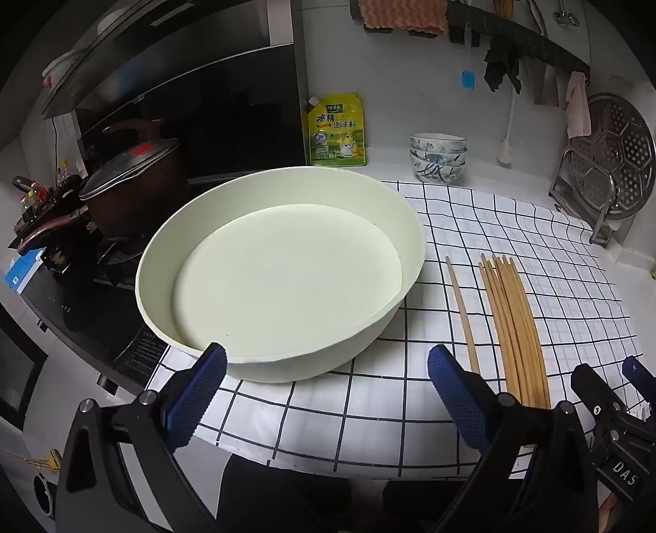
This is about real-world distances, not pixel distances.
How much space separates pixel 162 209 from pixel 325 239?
24.8 centimetres

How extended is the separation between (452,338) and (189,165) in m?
0.689

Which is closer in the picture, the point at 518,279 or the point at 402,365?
the point at 402,365

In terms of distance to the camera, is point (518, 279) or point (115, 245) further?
point (115, 245)

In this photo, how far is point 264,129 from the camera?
470 mm

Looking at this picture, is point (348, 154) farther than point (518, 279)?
Yes

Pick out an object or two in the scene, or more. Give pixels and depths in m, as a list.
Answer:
- single chopstick [463,315]: 0.236 m
- empty cream basin [283,267]: 0.272 m
- lidded pot [126,184]: 0.237 m

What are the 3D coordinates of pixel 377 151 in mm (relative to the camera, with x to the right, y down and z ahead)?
(118, -290, 532)

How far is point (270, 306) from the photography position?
0.234 m

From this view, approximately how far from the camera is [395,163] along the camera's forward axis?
540 mm

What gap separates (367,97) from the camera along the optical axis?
45.4 cm

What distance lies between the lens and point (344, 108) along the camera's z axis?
0.474 m

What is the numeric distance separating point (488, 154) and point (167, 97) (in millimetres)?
810

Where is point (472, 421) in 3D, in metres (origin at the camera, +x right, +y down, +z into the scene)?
(0.047, 0.047, 0.061)

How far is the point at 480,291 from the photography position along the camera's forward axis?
0.260 metres

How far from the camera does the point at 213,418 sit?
17.2 centimetres

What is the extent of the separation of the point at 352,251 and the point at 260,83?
16.42 inches

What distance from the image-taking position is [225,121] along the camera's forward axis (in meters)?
0.459
